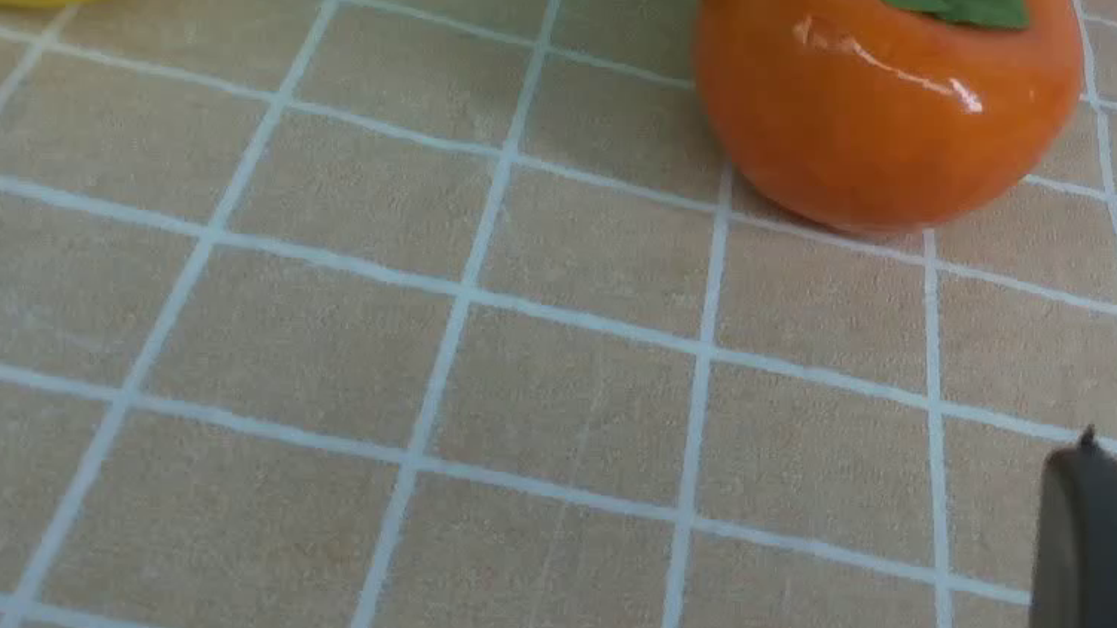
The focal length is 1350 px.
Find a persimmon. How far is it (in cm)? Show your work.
Position in the image: (885, 57)
Edge pixels: (693, 58), (1083, 58)
Apparent size = 1083 − 693 = 390 px
True size ≈ 8.2 cm
Depth = focal length × true size / apparent size = 1350 × 8.2 / 390 = 28.4 cm
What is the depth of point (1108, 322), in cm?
30.4
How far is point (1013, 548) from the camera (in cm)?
25.3
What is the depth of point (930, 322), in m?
0.290
